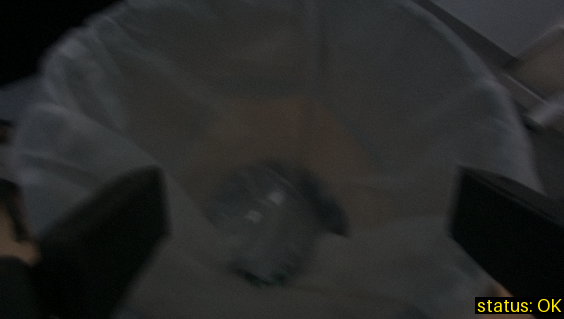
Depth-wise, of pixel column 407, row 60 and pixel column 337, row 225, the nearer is pixel column 407, row 60.
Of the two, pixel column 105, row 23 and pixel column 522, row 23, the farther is pixel column 522, row 23.
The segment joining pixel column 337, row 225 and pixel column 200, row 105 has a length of 21.0 centimeters.
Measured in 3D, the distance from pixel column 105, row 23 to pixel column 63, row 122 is 6.9 centimeters.
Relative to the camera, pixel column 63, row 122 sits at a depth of 13.5 centimeters.
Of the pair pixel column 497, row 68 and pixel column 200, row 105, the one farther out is pixel column 497, row 68.
